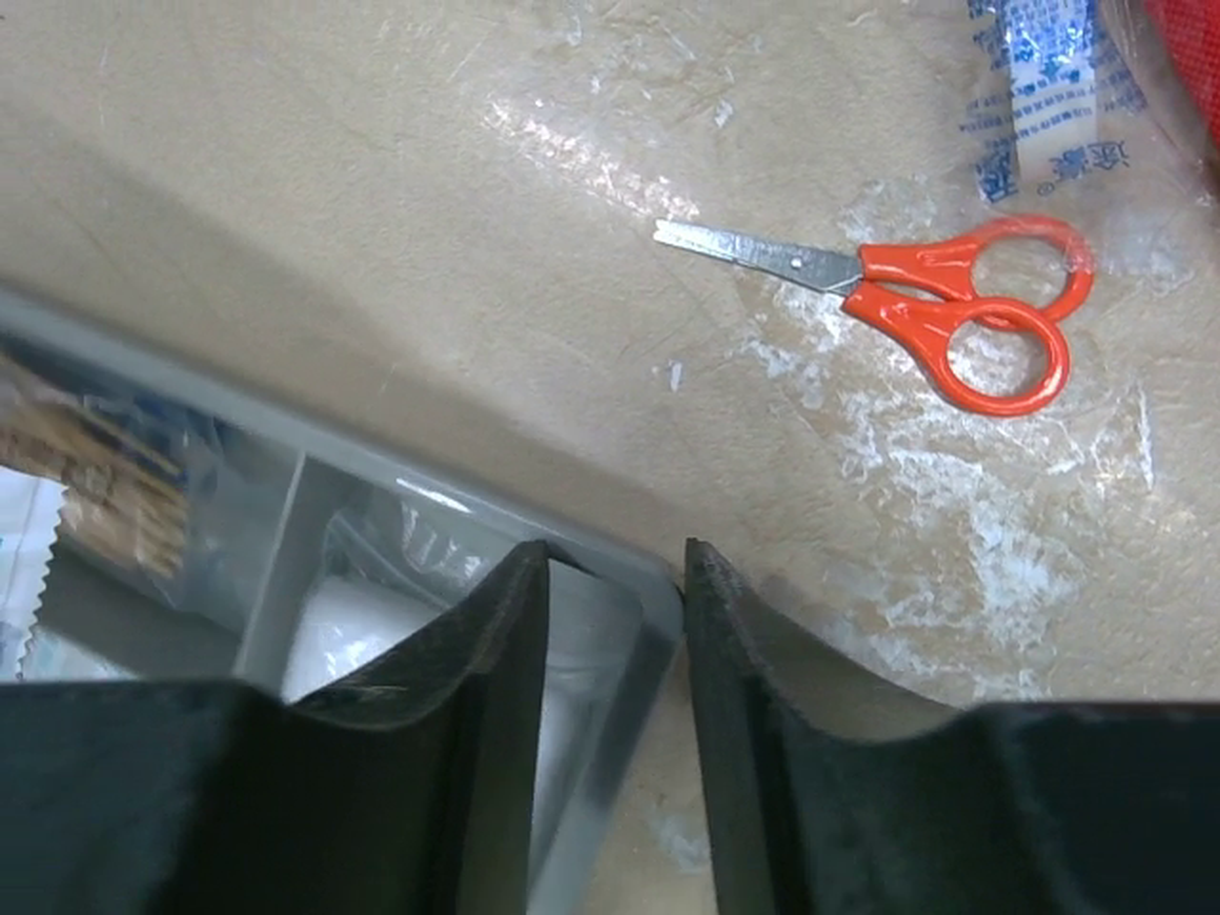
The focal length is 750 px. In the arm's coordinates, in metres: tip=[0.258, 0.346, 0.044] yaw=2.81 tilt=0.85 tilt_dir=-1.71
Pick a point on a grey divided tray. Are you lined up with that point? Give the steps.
Grey divided tray: pixel (616, 610)
Spot straight below the gripper: (644, 540)
Error right in the image ≈ -0.006 m
Error up in the image ≈ -0.016 m
Image right, in the arm's axes = (cos(yaw), sin(yaw)) = (cos(2.81), sin(2.81)) = (-0.946, 0.326)
Image up, in the arm's axes = (-sin(yaw), cos(yaw)) = (-0.326, -0.946)
Move = error right × image right + error up × image up = -0.006 × (-0.946, 0.326) + (-0.016) × (-0.326, -0.946) = (0.011, 0.013) m
Goal = tip + move = (0.258, 0.346) + (0.011, 0.013) = (0.269, 0.359) m
Distance to move = √(0.011² + 0.013²) = 0.017 m
Lined up (within 0.02 m)? 0.017 < 0.02, so yes
